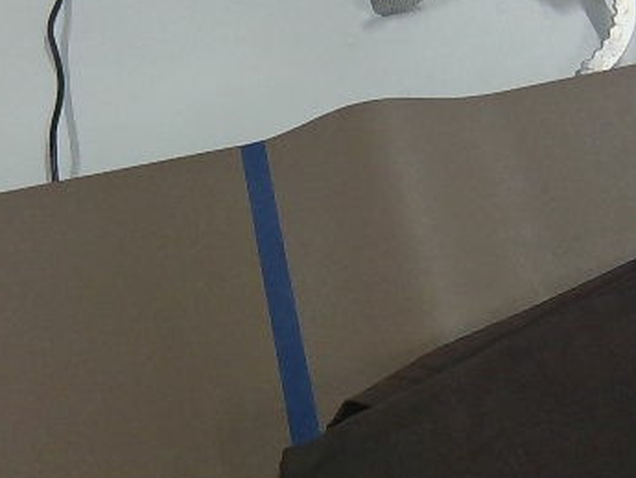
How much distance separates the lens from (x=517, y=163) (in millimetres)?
334

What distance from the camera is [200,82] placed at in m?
0.506

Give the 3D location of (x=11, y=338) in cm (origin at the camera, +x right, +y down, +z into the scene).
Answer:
(-11.1, 3.6, 31.8)

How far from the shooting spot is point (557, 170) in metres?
0.331

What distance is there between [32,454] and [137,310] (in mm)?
60

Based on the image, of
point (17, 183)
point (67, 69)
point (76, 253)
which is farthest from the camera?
point (67, 69)

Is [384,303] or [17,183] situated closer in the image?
[384,303]

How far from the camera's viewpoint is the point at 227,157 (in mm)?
348

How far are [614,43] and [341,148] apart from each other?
0.221m

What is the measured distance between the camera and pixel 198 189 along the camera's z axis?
0.342 m

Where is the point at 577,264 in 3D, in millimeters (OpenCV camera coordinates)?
(96, 9, 311)

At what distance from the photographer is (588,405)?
0.280 metres

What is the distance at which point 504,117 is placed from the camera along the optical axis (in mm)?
345

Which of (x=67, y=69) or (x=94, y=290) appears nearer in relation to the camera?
(x=94, y=290)

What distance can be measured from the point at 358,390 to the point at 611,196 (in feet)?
0.403

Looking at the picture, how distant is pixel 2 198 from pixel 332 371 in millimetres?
153

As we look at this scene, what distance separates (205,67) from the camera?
51.1 centimetres

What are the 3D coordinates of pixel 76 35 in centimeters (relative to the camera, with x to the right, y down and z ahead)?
(-14.7, -12.4, 53.2)

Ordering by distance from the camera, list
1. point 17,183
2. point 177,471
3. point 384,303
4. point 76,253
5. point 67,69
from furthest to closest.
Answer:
1. point 67,69
2. point 17,183
3. point 76,253
4. point 384,303
5. point 177,471

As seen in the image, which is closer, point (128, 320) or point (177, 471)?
point (177, 471)

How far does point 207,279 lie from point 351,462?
9.1 centimetres

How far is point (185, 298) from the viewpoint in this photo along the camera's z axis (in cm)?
31.9

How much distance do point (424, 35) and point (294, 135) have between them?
0.191 m
